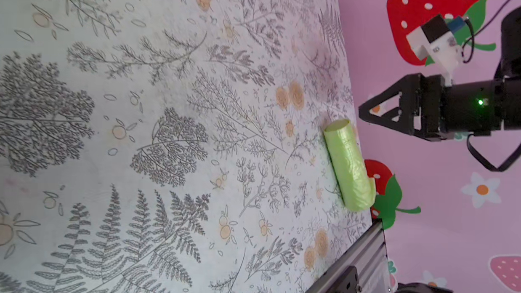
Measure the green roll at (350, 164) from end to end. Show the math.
Real size ≈ 14.2 cm
Opposite edges: (337, 120), (364, 209)
Apparent size = √((364 - 337)² + (209 - 120)²) = 93 px
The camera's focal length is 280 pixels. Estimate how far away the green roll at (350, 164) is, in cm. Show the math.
Depth = focal length · real size / apparent size = 280 · 14.2 / 93 = 42.8 cm
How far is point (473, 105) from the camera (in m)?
0.326
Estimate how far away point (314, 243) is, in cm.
38.6
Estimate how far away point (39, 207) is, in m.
0.154
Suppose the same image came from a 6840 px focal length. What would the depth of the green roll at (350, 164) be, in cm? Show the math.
Depth = focal length · real size / apparent size = 6840 · 14.2 / 93 = 1044.4 cm
